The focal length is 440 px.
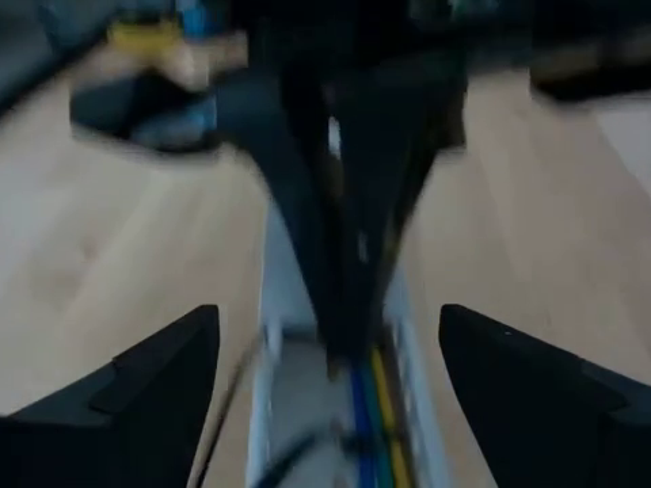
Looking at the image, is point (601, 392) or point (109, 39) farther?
point (109, 39)

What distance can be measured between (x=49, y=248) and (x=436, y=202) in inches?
8.81

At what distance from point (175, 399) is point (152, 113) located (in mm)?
128

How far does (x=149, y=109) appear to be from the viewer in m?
0.167

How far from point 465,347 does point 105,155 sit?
0.302 metres

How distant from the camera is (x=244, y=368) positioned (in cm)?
18.2

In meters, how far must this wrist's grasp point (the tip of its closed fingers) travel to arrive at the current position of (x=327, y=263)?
0.023

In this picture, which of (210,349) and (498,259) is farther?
(498,259)

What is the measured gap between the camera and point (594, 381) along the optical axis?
0.070 meters

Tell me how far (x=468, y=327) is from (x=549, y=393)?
2.5 centimetres

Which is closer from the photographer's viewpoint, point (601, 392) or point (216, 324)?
point (601, 392)

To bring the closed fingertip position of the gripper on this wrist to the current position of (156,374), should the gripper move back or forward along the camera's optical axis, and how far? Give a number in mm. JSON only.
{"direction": "back", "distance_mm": 42}

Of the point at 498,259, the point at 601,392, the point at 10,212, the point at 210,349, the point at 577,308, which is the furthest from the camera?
the point at 10,212

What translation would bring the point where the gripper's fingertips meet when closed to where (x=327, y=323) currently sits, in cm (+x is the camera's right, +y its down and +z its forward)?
(-0.2, 0.3, 2.0)

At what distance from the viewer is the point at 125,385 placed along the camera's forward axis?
64mm

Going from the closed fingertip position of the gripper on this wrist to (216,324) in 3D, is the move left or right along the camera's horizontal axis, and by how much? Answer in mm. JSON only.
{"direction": "left", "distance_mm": 28}

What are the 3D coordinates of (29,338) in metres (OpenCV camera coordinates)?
(-0.138, 0.044, 0.194)

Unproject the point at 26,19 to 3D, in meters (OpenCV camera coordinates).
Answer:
(-2.136, -1.605, 2.984)

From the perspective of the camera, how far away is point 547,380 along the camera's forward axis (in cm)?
7.2

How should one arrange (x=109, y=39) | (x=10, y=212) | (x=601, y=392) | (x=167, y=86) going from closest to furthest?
(x=601, y=392) < (x=167, y=86) < (x=10, y=212) < (x=109, y=39)

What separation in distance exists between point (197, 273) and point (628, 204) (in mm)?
242

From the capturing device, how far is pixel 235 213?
10.15 inches

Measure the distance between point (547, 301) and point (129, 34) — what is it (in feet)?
1.626

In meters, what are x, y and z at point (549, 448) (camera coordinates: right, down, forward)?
(0.036, 0.033, 0.072)

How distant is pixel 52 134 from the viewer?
0.337 metres

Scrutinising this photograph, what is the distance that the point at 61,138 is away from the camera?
331 mm

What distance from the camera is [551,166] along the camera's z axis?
28.6 centimetres
